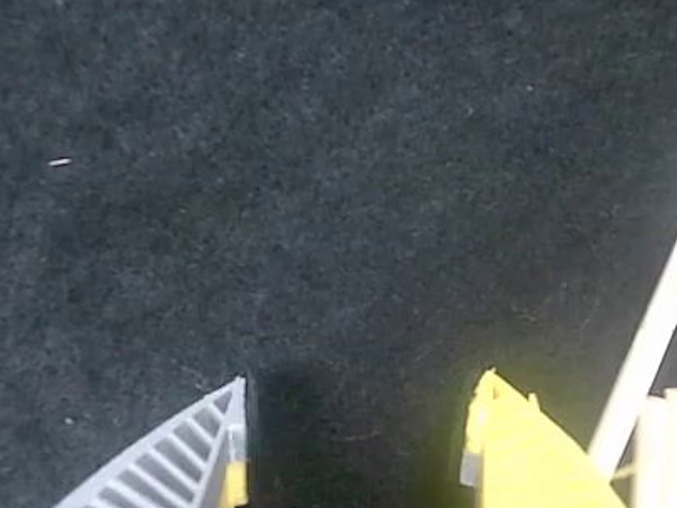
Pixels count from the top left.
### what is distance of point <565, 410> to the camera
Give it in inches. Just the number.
5.4

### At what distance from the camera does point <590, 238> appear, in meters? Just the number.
0.138

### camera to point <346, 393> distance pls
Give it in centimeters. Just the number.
13.4

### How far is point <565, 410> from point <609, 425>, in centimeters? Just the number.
0.8

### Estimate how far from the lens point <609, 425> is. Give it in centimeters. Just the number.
13.5

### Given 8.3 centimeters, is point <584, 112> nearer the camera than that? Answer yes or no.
no

